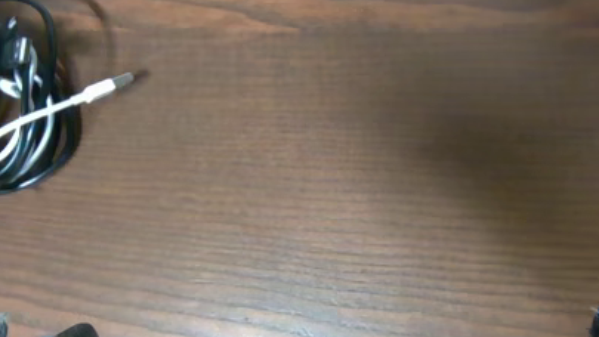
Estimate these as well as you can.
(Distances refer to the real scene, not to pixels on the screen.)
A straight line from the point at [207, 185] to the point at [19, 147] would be 10.2 cm long.
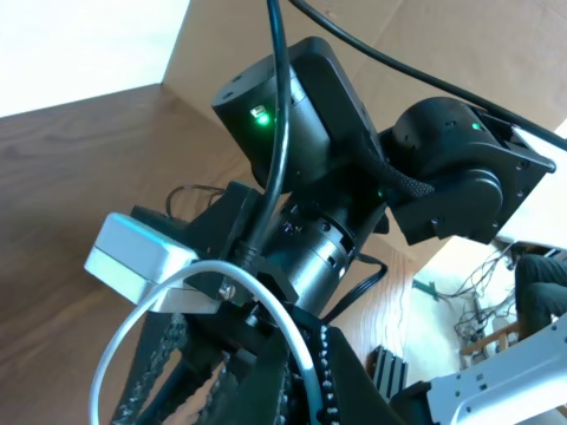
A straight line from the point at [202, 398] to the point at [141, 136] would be 53.9 cm long.
